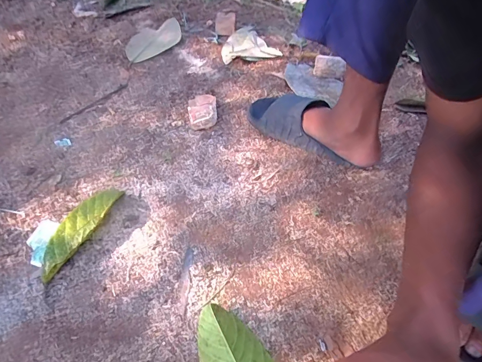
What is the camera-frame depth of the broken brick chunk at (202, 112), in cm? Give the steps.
Opposite edges: (202, 94), (202, 129)
Physical size across the view ≈ 7.8 cm
Apparent size = 129 − 94 = 35 px
Focal length ≈ 350 px
Distance = focal length × physical size / apparent size = 350 × 7.8 / 35 = 78.0 cm
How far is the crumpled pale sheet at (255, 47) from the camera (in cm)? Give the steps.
Opposite edges: (223, 62), (280, 51)
Physical size across the view ≈ 17.1 cm
Apparent size = √((280 − 223)² + (62 − 51)²) = 58 px
Distance = focal length × physical size / apparent size = 350 × 17.1 / 58 = 103.2 cm
